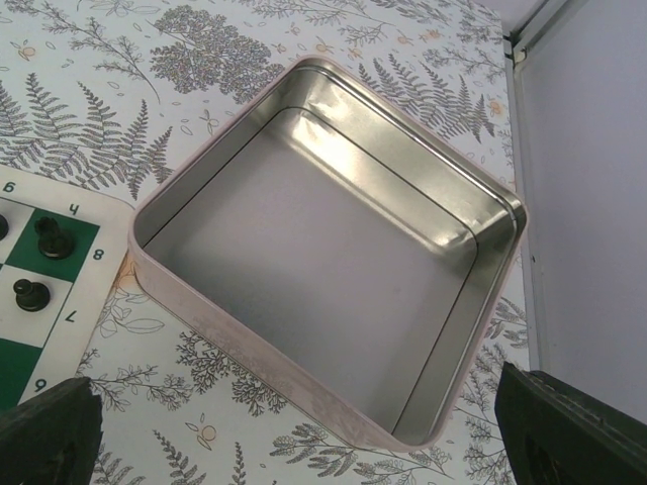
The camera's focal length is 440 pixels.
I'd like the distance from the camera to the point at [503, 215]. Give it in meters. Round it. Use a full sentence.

In camera coordinates, the point at [503, 215] has a depth of 0.30 meters.

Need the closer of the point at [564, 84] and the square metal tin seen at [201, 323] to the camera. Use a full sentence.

Of the point at [564, 84] and the square metal tin seen at [201, 323], the camera is closer to the square metal tin seen at [201, 323].

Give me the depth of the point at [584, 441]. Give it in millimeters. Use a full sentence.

The depth of the point at [584, 441] is 72 millimeters.

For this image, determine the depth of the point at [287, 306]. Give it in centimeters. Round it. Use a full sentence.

The point at [287, 306] has a depth from the camera of 27 centimeters.

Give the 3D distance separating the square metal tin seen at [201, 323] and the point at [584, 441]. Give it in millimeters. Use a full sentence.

The distance separating the square metal tin seen at [201, 323] and the point at [584, 441] is roughly 190 millimeters.

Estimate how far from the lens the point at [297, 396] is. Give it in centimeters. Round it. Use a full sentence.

The estimated depth of the point at [297, 396] from the camera is 23 centimeters.

